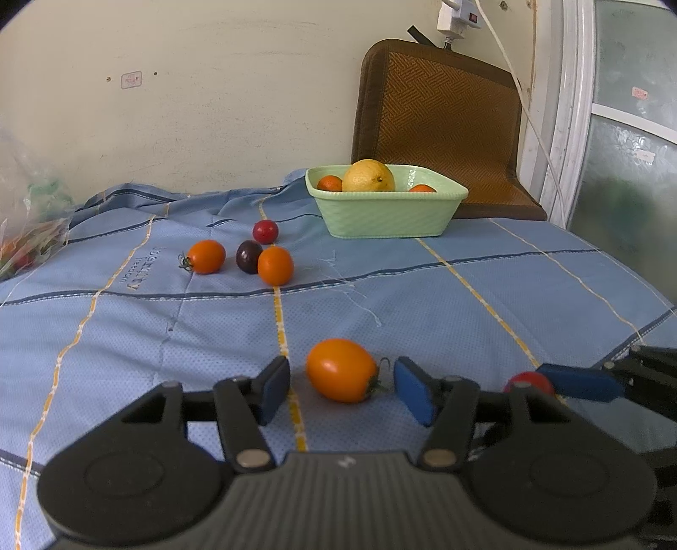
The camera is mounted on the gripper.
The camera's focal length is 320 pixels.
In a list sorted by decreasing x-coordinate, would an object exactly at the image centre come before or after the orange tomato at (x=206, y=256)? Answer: before
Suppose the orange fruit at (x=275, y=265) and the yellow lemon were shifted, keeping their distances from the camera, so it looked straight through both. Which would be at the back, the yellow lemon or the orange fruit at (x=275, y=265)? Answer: the yellow lemon
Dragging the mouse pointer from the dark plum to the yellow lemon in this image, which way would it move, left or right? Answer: right
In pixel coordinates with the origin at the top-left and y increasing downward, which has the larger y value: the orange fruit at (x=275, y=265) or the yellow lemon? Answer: the orange fruit
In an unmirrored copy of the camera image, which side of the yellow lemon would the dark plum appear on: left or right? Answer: left
